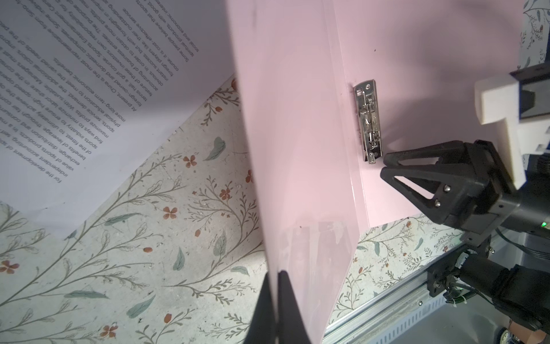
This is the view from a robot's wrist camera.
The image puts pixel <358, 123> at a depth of 25.0 cm.
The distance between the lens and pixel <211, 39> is 18.3 cm.
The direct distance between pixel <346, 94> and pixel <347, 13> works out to 7.8 cm.
